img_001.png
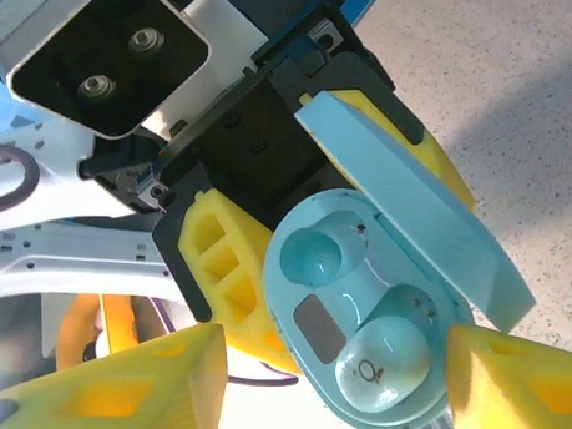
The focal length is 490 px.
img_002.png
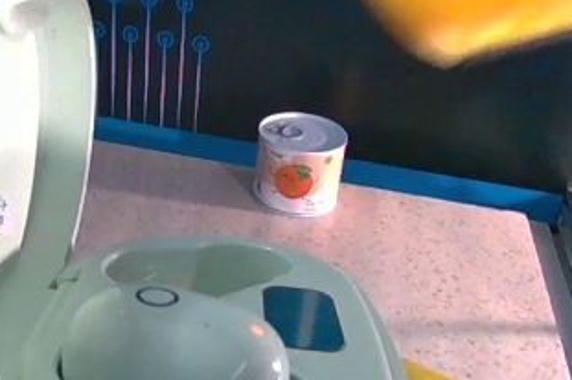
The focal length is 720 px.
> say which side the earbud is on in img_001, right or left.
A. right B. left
A. right
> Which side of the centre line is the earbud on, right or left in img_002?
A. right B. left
B. left
